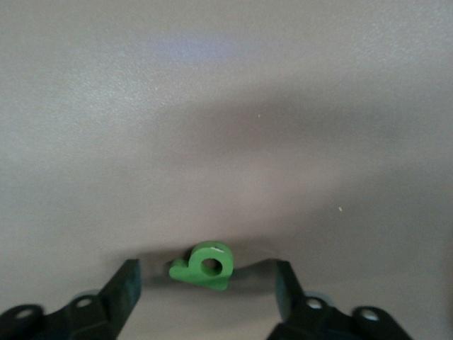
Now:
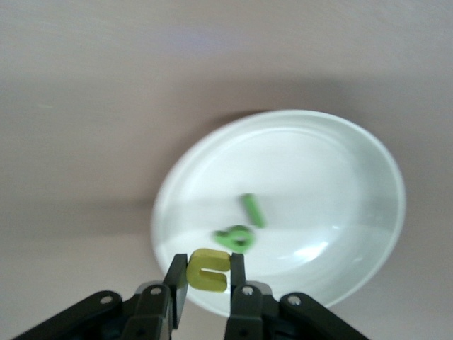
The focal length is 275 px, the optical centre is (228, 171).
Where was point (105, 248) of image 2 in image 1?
out of view
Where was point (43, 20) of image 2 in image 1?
[349, 101]
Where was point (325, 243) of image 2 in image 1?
out of view
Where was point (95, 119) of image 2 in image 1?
[404, 212]
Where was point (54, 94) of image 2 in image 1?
[353, 191]
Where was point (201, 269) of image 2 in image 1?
moved
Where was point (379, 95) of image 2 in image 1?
out of view
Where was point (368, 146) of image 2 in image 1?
out of view
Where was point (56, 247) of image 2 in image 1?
out of view
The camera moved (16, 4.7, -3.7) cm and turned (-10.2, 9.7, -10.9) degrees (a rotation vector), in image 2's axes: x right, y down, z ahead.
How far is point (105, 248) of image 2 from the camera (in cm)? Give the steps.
Match in image 1: out of view, so can't triangulate
Depth ≈ 24.1 cm
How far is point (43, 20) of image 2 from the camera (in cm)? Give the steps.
Match in image 1: (349, 101)
Lens distortion: small
Without the rotation = (349, 101) rotated by (10.2, -9.7, 10.9) degrees = (317, 73)
Parallax in x = 317 - 43 = 274 px
Pixels from centre = 317 - 228 = 89 px
Depth = (focal length * move right - pixels from centre * move ahead) / parallax = (275 * 16 - 89 * (-3.7)) / 274 = (4400 - (-329.3)) / 274 = 4729.3 / 274 = 17.3 cm
